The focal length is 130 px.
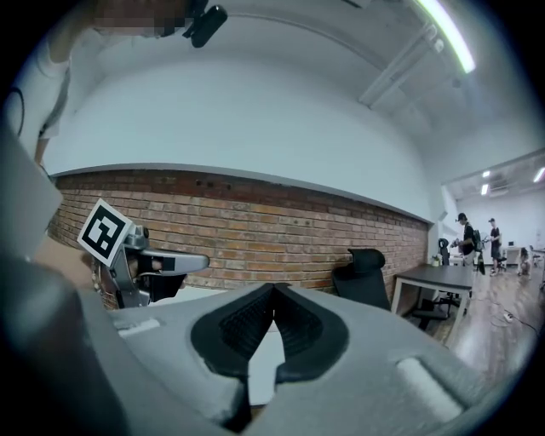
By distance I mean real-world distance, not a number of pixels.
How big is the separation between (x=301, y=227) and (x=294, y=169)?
0.384m

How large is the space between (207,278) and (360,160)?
142.0cm

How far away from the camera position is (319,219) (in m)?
0.893

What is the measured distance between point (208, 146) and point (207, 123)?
0.191 m

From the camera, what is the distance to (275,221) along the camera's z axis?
81.5 cm

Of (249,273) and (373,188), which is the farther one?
(373,188)

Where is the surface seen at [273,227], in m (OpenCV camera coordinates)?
(0.000, 0.060, 0.806)

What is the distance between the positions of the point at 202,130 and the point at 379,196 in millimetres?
1401

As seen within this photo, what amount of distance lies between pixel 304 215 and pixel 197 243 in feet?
2.298

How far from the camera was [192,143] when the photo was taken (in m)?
0.612

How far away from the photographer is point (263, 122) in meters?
0.738

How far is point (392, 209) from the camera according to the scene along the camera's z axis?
1.060 meters

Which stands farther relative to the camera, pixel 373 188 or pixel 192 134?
pixel 373 188

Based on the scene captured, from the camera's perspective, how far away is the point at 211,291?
635 millimetres

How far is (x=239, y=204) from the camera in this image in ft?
2.549

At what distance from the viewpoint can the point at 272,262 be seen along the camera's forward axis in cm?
77.2

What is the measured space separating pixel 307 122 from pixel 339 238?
918 mm

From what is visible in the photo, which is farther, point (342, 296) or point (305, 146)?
point (305, 146)

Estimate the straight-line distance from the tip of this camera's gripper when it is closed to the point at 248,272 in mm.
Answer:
696

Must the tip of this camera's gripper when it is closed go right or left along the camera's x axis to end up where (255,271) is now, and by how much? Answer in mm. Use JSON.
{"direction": "left", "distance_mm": 102}

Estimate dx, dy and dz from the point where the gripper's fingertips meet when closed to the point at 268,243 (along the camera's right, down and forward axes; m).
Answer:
(-0.025, 0.101, 0.679)

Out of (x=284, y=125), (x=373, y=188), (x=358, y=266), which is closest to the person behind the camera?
(x=358, y=266)

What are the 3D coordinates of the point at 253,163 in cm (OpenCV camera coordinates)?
(-11.4, -30.4, 68.1)

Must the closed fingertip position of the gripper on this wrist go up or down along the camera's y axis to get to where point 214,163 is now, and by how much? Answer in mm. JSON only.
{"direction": "up", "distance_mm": 353}

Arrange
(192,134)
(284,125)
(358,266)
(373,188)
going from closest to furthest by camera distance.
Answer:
1. (192,134)
2. (358,266)
3. (284,125)
4. (373,188)

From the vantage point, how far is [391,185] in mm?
984

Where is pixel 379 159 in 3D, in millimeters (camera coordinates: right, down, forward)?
(1038, -577, 990)
